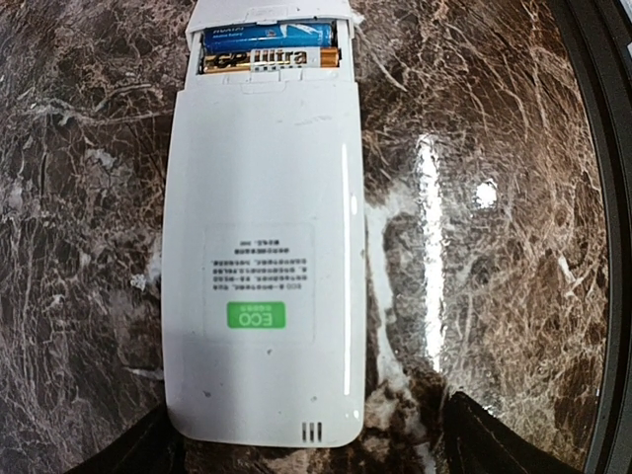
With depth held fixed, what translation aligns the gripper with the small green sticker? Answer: Left 18 mm / up 36 mm
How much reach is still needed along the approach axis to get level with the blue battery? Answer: ~49 mm
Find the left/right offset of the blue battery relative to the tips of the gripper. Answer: Left 9 mm
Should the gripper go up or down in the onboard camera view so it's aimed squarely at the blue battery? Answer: Up
